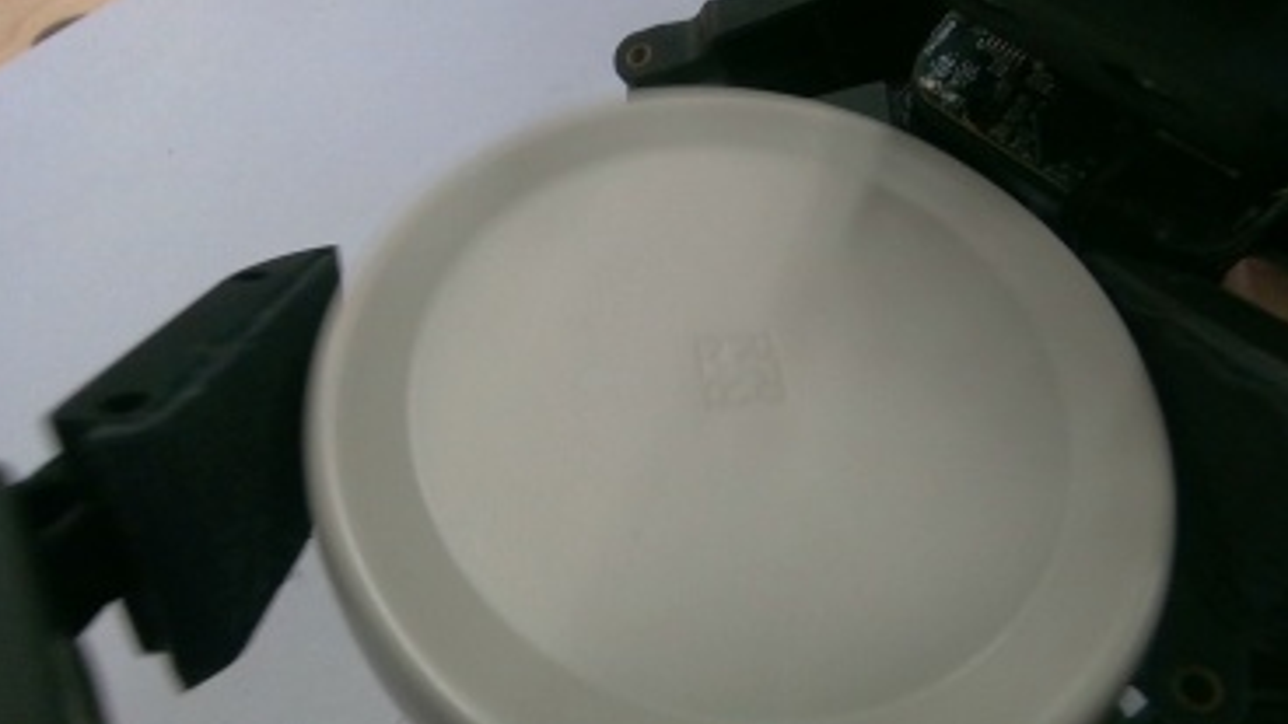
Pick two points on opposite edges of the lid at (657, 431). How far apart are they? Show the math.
Real size ~ 7.9 cm
Edge pixels: (313, 431), (1163, 431)
Size in pixels = 1163 - 313 = 850 px
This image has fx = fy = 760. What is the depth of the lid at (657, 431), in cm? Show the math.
Depth = focal length * real size / size in pixels = 760 * 7.9 / 850 = 7.1 cm
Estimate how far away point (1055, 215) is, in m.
0.088
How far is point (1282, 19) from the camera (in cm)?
6.1
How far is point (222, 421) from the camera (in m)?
0.067
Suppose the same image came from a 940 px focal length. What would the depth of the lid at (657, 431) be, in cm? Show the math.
Depth = focal length * real size / size in pixels = 940 * 7.9 / 850 = 8.7 cm
